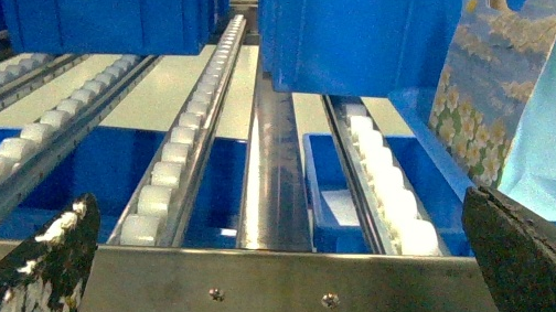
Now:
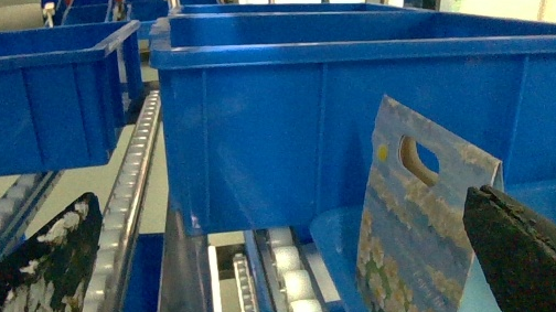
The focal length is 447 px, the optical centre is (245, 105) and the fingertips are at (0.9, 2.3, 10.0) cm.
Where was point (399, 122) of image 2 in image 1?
out of view
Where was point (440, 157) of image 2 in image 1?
out of view
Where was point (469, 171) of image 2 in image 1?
out of view
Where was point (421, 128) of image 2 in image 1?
out of view
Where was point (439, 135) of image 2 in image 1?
out of view
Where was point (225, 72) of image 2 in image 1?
out of view
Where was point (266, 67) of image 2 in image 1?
out of view
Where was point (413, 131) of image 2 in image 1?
out of view
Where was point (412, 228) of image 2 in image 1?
[491, 59]
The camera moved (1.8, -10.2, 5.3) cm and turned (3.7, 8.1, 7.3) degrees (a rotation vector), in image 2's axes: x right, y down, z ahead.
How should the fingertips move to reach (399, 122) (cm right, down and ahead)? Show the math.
In image 1: out of view, so can't triangulate
Depth by eye ≈ 28.0 cm
Right of the camera = (x − centre x) × depth / focal length = (399 − 245) × 28.0 / 447 = 9.6 cm
Down from the camera = (y − centre y) × depth / focal length = (122 − 105) × 28.0 / 447 = 1.1 cm
From the fingertips = (right, down, depth) − fingertips = (9.6, 1.1, 28.0) − (0.9, 2.3, 10.0) = (8.7, -1.2, 18.0) cm
Between the fingers? no
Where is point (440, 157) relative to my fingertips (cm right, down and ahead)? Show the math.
In image 1: out of view, so can't triangulate
Depth by eye ≈ 23.6 cm
Right of the camera = (x − centre x) × depth / focal length = (440 − 245) × 23.6 / 447 = 10.3 cm
Down from the camera = (y − centre y) × depth / focal length = (157 − 105) × 23.6 / 447 = 2.7 cm
From the fingertips = (right, down, depth) − fingertips = (10.3, 2.7, 23.6) − (0.9, 2.3, 10.0) = (9.4, 0.4, 13.6) cm
Between the fingers? no
